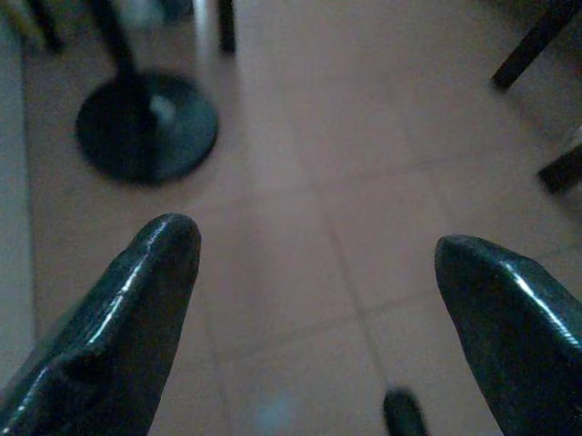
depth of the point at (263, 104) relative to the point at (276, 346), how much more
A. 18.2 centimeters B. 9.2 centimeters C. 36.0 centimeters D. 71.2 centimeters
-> A
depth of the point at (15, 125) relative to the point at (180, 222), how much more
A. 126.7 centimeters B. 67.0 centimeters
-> B
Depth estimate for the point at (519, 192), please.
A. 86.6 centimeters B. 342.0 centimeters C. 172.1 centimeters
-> A
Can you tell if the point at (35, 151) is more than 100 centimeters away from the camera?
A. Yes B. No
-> B
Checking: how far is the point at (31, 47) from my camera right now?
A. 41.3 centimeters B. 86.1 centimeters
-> B
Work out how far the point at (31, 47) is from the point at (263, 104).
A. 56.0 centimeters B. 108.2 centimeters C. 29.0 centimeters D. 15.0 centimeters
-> A
